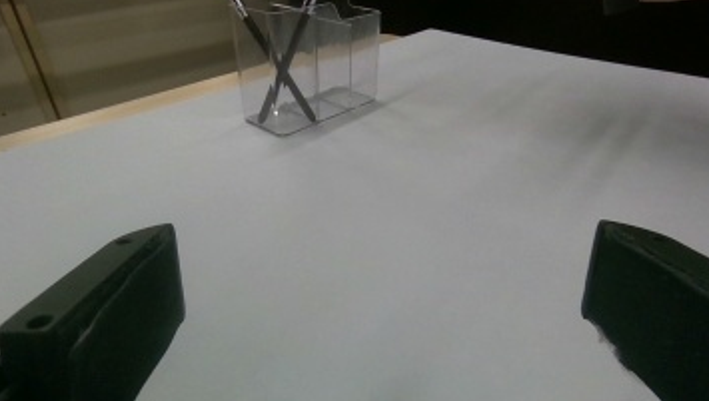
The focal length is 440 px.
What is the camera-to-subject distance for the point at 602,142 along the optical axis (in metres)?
0.373

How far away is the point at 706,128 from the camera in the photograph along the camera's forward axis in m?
0.398

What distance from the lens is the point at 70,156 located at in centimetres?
33.9

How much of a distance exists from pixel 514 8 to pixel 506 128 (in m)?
0.714

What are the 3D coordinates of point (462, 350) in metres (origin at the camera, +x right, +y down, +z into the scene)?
(0.048, 0.067, 0.194)

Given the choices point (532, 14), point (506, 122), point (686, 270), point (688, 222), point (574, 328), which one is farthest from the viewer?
point (532, 14)

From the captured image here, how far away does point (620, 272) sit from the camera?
2.77 inches

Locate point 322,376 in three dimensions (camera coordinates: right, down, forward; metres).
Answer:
(-0.014, 0.074, 0.181)

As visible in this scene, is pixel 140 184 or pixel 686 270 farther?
pixel 140 184

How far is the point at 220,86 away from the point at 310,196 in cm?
30.6

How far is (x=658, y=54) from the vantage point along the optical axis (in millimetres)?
783

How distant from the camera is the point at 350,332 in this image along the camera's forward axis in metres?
0.201

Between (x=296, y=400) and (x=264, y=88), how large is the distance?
25.9cm

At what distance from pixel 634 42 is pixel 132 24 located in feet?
4.458

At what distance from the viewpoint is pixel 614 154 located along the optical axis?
1.165 feet

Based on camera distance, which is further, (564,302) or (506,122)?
(506,122)

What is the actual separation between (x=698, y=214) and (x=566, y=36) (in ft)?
2.404

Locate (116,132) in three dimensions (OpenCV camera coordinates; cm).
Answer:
(-21.0, -6.0, 37.5)

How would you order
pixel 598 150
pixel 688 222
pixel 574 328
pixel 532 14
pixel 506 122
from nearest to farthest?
pixel 574 328
pixel 688 222
pixel 598 150
pixel 506 122
pixel 532 14

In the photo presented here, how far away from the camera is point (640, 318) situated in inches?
2.67

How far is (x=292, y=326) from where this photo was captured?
0.203 m

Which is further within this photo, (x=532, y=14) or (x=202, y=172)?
(x=532, y=14)

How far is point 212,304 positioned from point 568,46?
0.932m
